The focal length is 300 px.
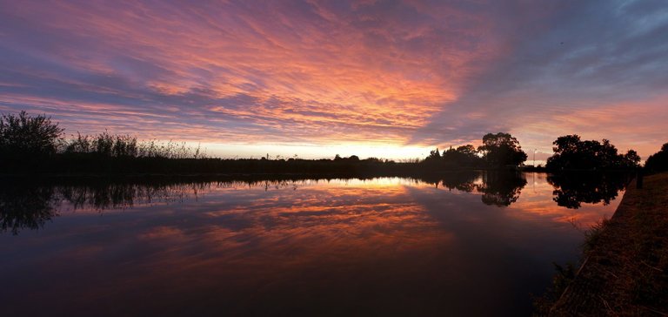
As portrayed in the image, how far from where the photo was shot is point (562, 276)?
18.1 ft

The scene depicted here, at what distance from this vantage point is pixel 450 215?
42.2 ft

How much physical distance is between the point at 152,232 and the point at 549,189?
30315 mm

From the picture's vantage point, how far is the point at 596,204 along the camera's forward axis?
57.9ft

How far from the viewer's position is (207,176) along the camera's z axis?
3303 centimetres

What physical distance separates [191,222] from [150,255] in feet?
11.5

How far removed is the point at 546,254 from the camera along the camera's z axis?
7.71m

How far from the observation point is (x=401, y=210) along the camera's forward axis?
13.8 meters

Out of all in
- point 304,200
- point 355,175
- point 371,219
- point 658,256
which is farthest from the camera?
point 355,175

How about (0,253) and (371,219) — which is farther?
(371,219)

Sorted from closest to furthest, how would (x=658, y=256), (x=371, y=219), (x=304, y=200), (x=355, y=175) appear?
(x=658, y=256) < (x=371, y=219) < (x=304, y=200) < (x=355, y=175)

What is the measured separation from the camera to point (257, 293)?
17.1 feet

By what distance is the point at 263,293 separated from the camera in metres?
5.22

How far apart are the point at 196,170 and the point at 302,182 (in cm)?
1520

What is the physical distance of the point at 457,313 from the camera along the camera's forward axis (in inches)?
186

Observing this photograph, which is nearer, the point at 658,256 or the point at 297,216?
the point at 658,256

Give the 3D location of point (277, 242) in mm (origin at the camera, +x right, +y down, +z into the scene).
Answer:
(-1579, 2326, 8289)

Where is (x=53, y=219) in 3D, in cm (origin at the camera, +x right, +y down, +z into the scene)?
(-1016, 222, 1083)

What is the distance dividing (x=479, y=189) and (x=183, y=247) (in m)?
23.9

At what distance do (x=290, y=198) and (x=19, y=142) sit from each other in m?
30.1

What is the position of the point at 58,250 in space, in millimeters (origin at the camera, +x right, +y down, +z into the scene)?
(-6914, 2305, 7512)

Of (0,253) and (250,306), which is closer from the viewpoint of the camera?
(250,306)

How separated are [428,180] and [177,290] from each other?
33305 mm
